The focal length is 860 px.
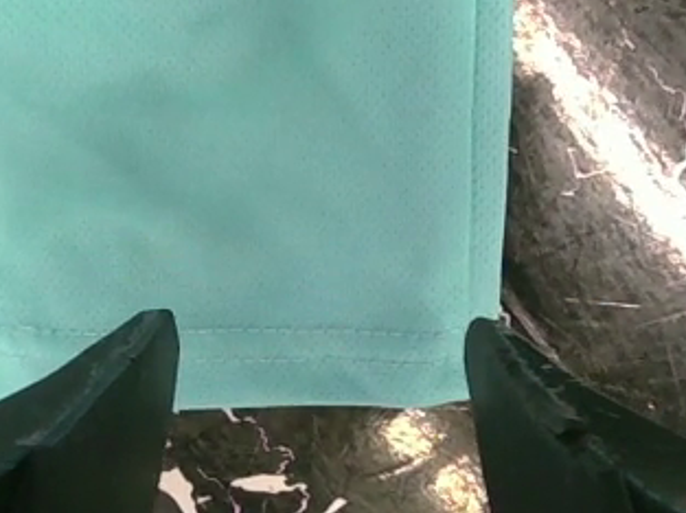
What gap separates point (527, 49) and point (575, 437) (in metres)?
0.091

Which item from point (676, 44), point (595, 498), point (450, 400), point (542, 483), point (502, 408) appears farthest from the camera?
point (450, 400)

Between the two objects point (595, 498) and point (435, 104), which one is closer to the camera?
point (595, 498)

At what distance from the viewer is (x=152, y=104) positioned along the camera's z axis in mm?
159

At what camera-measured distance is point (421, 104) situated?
0.524 ft

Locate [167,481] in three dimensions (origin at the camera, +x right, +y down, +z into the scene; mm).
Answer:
(-40, 51, 194)

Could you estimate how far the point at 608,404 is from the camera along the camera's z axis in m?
0.104

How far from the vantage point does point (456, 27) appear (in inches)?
6.08

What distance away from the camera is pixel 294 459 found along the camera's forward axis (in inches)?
7.45

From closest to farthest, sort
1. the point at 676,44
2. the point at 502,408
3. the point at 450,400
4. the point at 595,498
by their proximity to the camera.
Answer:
the point at 595,498 < the point at 502,408 < the point at 676,44 < the point at 450,400

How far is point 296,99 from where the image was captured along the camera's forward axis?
160mm

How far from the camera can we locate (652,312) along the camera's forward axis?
0.568ft

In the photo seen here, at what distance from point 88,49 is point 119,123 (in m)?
0.015

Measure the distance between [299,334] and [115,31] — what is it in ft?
0.226

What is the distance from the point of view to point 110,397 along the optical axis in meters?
0.106

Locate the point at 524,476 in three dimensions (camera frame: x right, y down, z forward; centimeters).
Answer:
(2.4, 2.9, 11.4)

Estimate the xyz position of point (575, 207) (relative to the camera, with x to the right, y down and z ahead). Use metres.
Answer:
(0.046, -0.010, 0.169)

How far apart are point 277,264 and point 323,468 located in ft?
0.161

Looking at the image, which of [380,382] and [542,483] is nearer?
[542,483]

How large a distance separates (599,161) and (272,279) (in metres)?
0.068

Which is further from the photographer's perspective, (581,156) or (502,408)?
(581,156)

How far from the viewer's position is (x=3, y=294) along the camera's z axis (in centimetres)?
17.5

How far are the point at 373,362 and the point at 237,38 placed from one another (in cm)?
7.0
